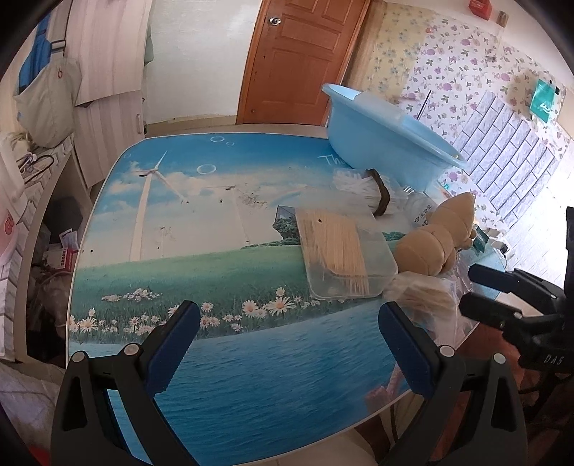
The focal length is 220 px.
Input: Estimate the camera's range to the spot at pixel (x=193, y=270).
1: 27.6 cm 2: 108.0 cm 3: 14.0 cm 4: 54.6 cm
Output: 3
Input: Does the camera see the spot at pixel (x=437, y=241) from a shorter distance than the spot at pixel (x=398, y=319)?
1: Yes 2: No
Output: 2
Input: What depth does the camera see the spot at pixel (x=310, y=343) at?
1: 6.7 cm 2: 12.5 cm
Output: 2
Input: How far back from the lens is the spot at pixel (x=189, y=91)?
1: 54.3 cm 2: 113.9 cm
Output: 2
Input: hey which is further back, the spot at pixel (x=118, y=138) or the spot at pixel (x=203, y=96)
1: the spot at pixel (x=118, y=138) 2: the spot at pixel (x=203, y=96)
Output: 2
